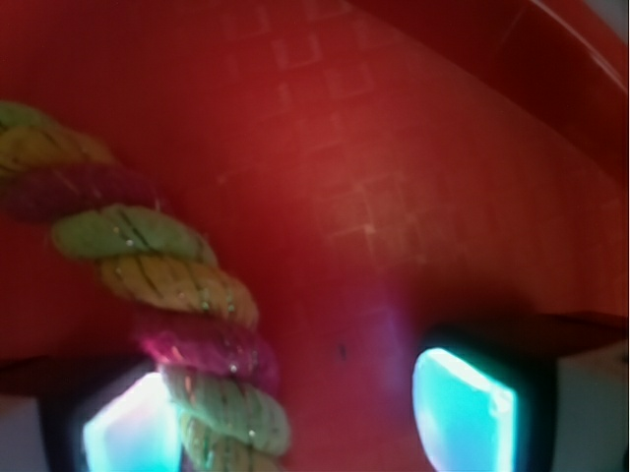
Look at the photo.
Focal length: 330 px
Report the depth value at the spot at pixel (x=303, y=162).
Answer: roughly 67 millimeters
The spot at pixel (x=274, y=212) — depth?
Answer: roughly 67 millimeters
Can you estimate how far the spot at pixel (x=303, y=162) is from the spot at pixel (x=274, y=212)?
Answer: roughly 12 millimeters
